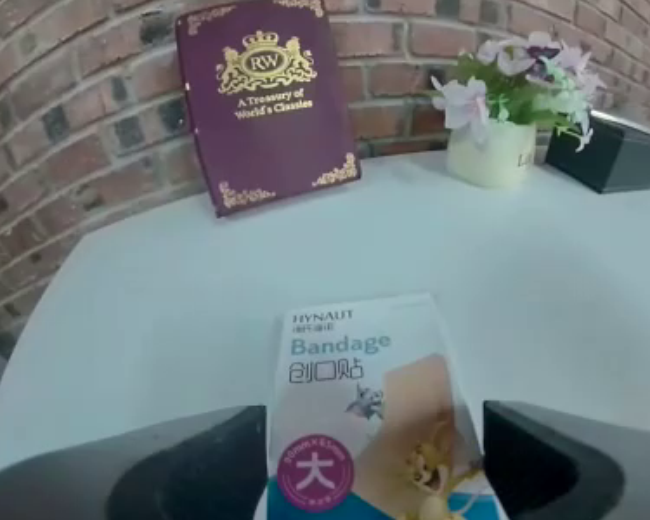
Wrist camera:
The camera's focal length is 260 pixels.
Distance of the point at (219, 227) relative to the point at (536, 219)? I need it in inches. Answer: 13.4
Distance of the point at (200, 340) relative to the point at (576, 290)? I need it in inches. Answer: 11.2
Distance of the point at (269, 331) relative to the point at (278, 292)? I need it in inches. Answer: 1.4
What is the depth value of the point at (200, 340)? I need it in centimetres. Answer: 17.6
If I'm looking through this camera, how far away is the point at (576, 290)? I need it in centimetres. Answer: 14.4
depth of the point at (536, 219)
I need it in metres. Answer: 0.215
